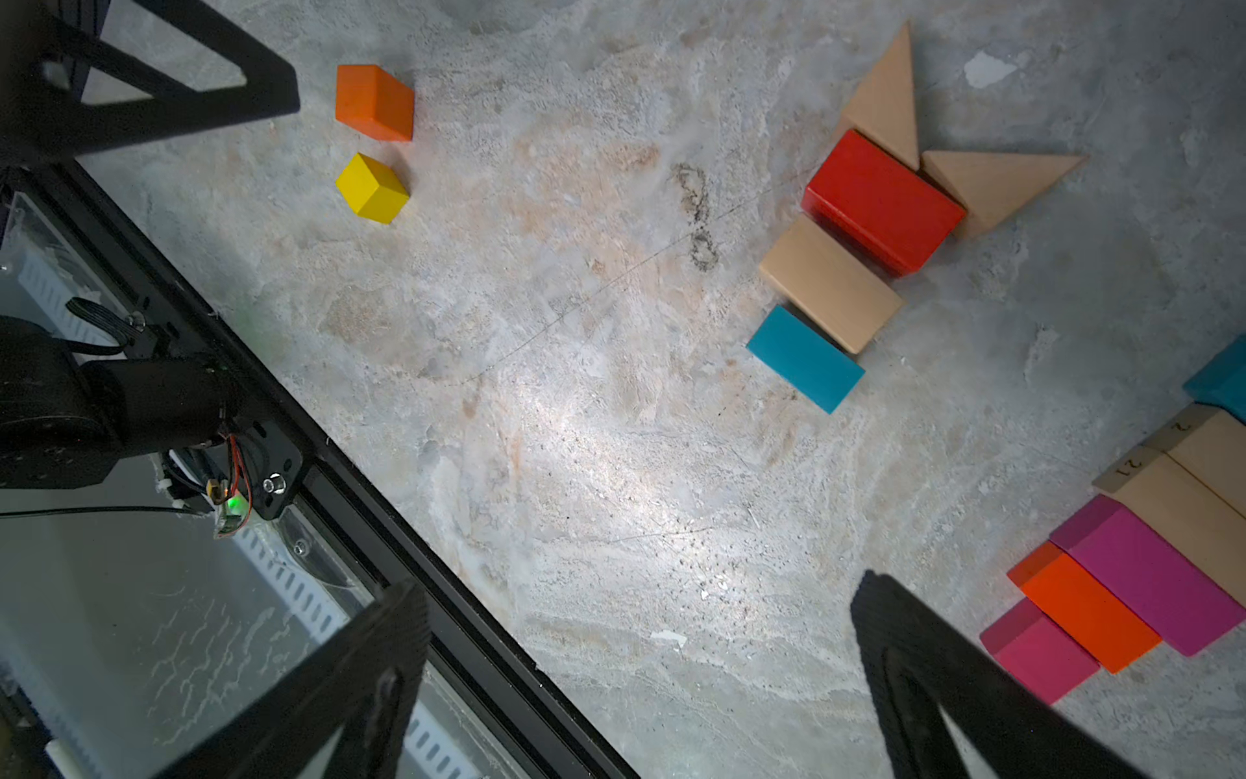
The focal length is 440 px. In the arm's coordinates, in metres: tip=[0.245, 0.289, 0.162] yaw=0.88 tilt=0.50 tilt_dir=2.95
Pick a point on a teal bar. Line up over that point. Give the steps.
Teal bar: pixel (803, 356)
Spot straight below the gripper: (706, 473)
Error right in the image ~ 0.048 m
Error up in the image ~ 0.060 m
Image right, in the arm's axes = (cos(yaw), sin(yaw)) = (cos(0.88), sin(0.88)) = (0.637, 0.771)
Image up, in the arm's axes = (-sin(yaw), cos(yaw)) = (-0.771, 0.637)
Move = error right * image right + error up * image up = 0.048 * (0.637, 0.771) + 0.060 * (-0.771, 0.637) = (-0.016, 0.075) m
New position = tip + move = (0.245, 0.289) + (-0.016, 0.075) = (0.229, 0.364) m
Distance to move = sqrt((-0.016)**2 + 0.075**2) = 0.077 m
Already lined up (within 0.02 m)? 0.077 >= 0.02, so no
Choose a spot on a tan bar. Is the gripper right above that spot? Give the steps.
Tan bar: pixel (828, 284)
Spot straight below the gripper: (706, 473)
Error right in the image ~ 0.056 m
Error up in the image ~ 0.091 m
Image right, in the arm's axes = (cos(yaw), sin(yaw)) = (cos(0.88), sin(0.88)) = (0.637, 0.771)
Image up, in the arm's axes = (-sin(yaw), cos(yaw)) = (-0.771, 0.637)
Move = error right * image right + error up * image up = 0.056 * (0.637, 0.771) + 0.091 * (-0.771, 0.637) = (-0.034, 0.101) m
New position = tip + move = (0.245, 0.289) + (-0.034, 0.101) = (0.211, 0.390) m
Distance to move = sqrt((-0.034)**2 + 0.101**2) = 0.107 m
Lined up (within 0.02 m)? 0.107 >= 0.02, so no
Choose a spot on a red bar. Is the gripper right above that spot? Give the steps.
Red bar: pixel (882, 199)
Spot straight below the gripper: (706, 473)
Error right in the image ~ 0.078 m
Error up in the image ~ 0.125 m
Image right, in the arm's axes = (cos(yaw), sin(yaw)) = (cos(0.88), sin(0.88)) = (0.637, 0.771)
Image up, in the arm's axes = (-sin(yaw), cos(yaw)) = (-0.771, 0.637)
Move = error right * image right + error up * image up = 0.078 * (0.637, 0.771) + 0.125 * (-0.771, 0.637) = (-0.047, 0.140) m
New position = tip + move = (0.245, 0.289) + (-0.047, 0.140) = (0.198, 0.429) m
Distance to move = sqrt((-0.047)**2 + 0.140**2) = 0.148 m
Lined up (within 0.02 m)? 0.148 >= 0.02, so no
